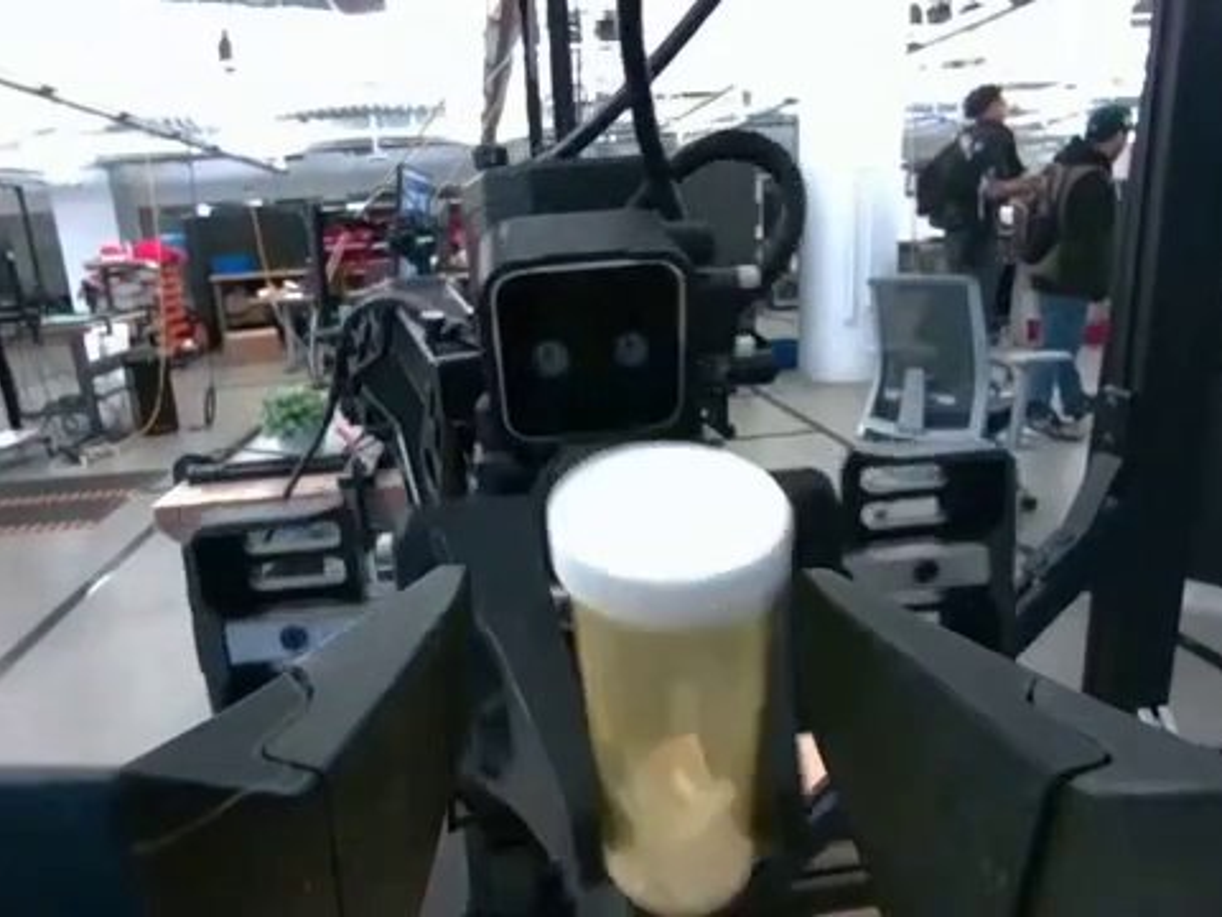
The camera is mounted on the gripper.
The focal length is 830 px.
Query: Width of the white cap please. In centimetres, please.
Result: 2.9cm
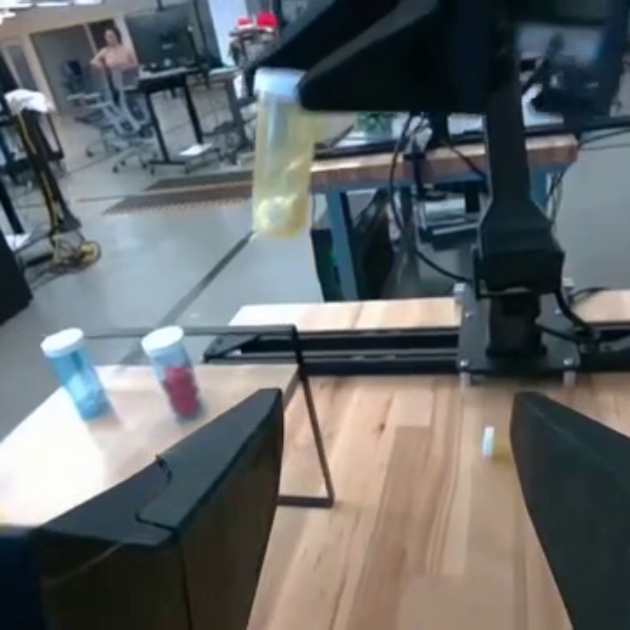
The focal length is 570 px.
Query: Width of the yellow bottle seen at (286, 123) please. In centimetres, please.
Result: 1.8cm
